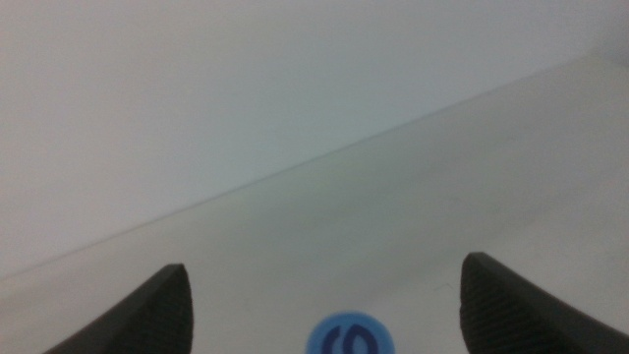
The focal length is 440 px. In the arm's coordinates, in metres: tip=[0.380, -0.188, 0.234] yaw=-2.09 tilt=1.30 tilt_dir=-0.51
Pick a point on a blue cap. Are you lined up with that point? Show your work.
Blue cap: at (350, 337)
Spot straight below the gripper: below the picture
Gap right in the picture ≈ 0.016 m
Gap up in the picture ≈ 0.133 m
Picture right, in the arm's axes = (cos(yaw), sin(yaw)) = (cos(-2.09), sin(-2.09)) = (-0.496, -0.868)
Picture up, in the arm's axes = (-sin(yaw), cos(yaw)) = (0.868, -0.496)
Move = gap right × picture right + gap up × picture up = 0.016 × (-0.496, -0.868) + 0.133 × (0.868, -0.496) = (0.108, -0.080) m
Target = tip + move = (0.380, -0.188) + (0.108, -0.080) = (0.488, -0.268) m
Distance to move = √(0.108² + (-0.080)²) = 0.134 m
Lined up (within 0.02 m)? 0.134 ≥ 0.02, so no
